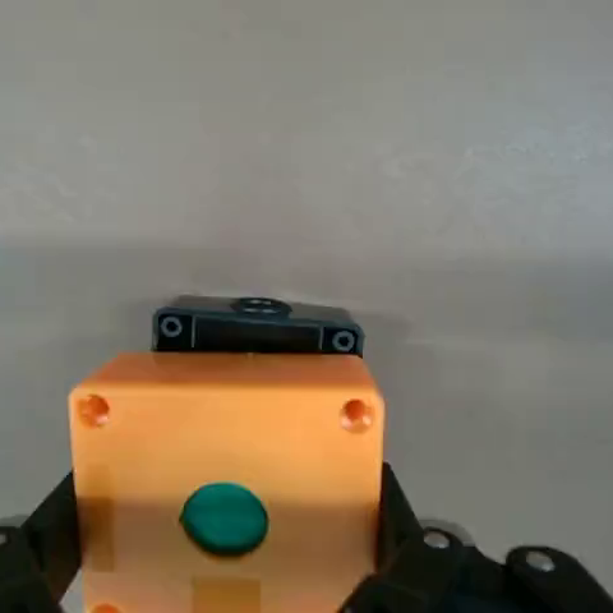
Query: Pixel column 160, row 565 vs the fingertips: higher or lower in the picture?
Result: In the picture, pixel column 160, row 565 appears lower than the fingertips.
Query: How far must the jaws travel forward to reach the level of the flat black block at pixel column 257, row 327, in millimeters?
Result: Around 11 millimeters forward.
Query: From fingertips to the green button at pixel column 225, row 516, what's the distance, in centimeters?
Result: I'd put it at 3.2 centimeters.
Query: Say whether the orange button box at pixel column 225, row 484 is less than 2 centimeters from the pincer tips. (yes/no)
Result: No
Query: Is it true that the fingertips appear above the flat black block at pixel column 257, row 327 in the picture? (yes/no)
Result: No.
